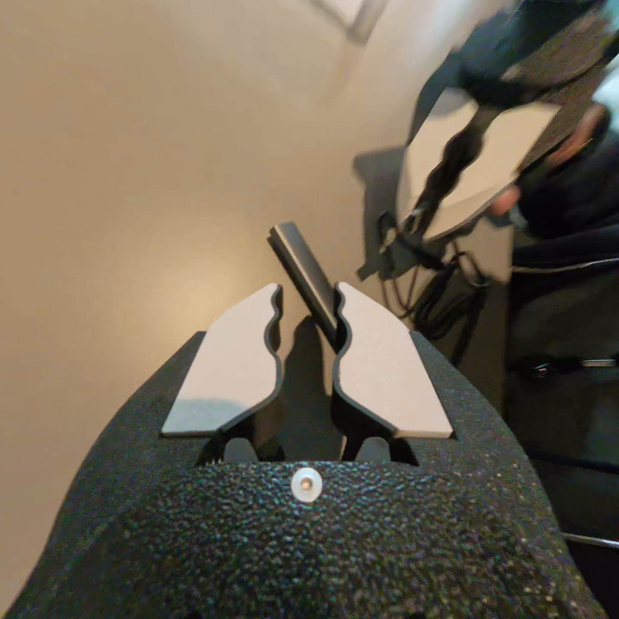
point (563, 85) / point (54, 212) distance (centimetres): 29
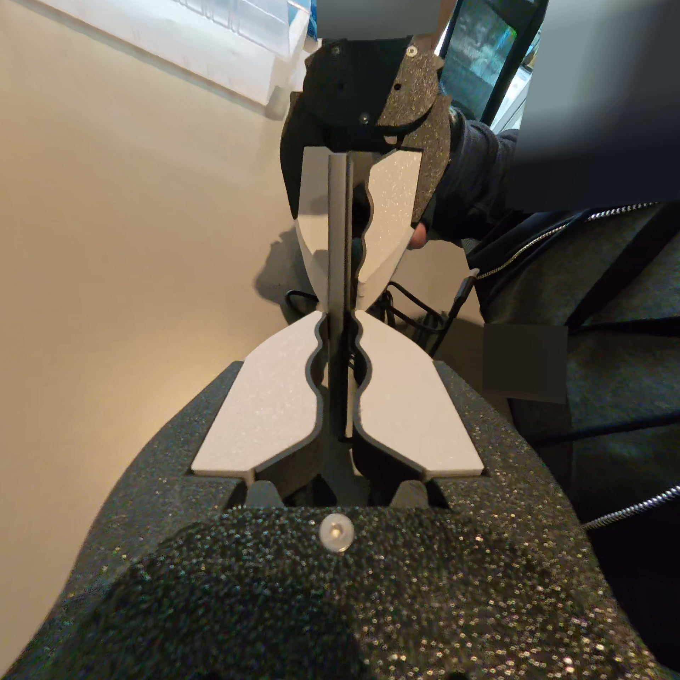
point (294, 55) / point (215, 231) distance (centimetres): 28
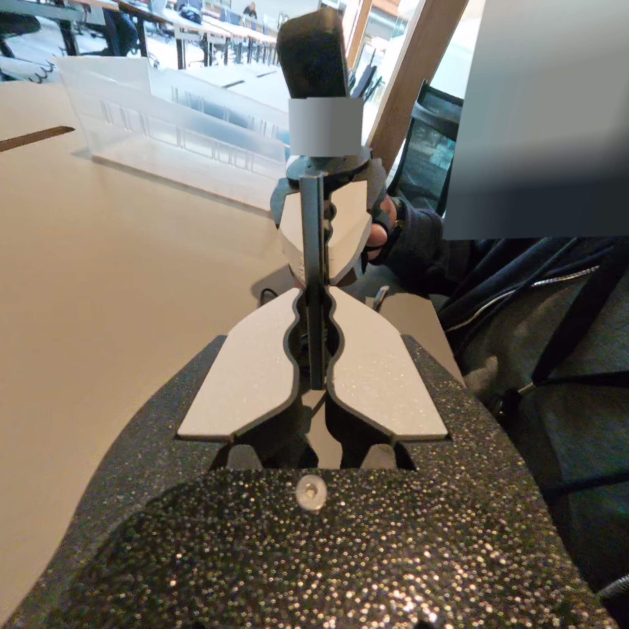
point (442, 309) / point (157, 120) distance (centimetres): 45
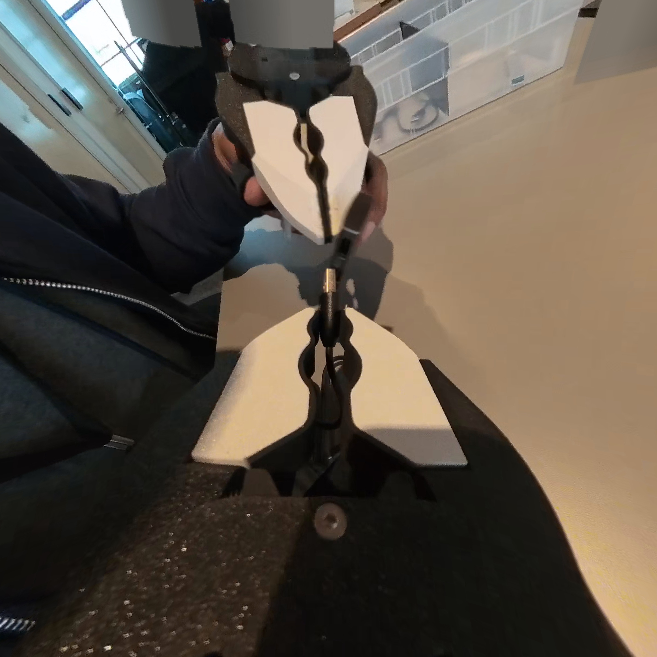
point (0, 159) / point (552, 237) distance (centimetres): 43
